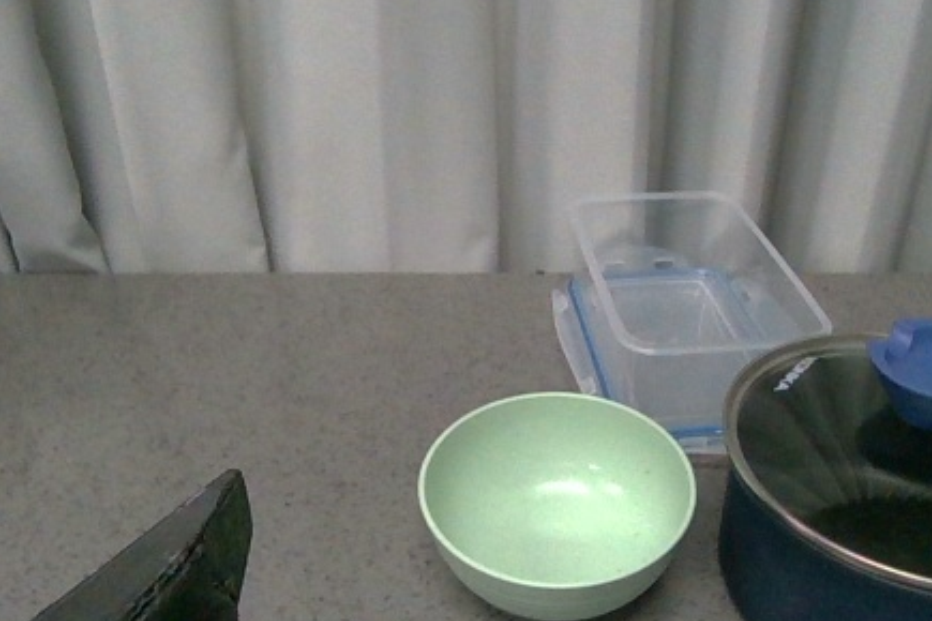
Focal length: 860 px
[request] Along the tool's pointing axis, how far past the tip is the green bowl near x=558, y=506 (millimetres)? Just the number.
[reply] 270
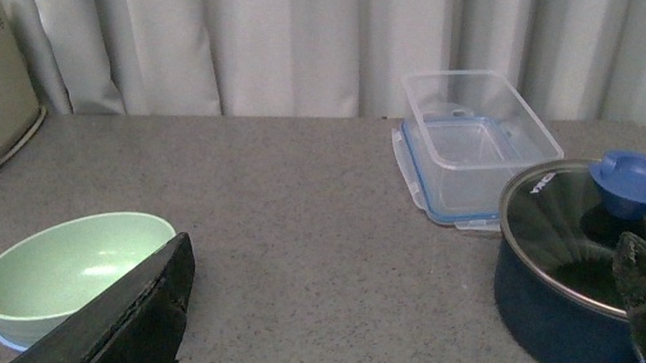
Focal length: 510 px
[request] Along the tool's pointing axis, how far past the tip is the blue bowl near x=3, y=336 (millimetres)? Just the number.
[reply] 140
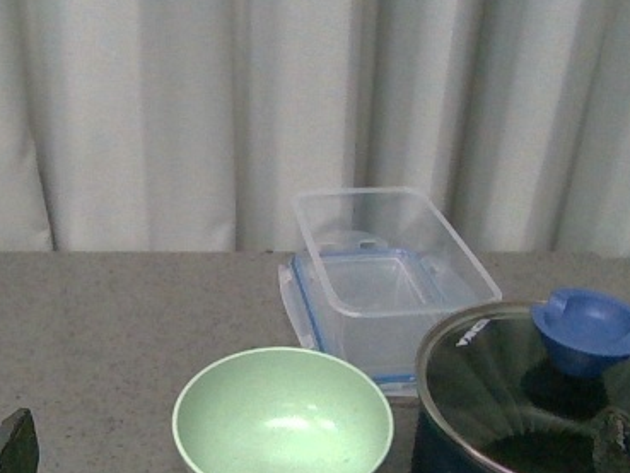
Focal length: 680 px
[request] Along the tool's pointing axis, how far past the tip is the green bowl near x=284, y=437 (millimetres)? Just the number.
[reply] 270
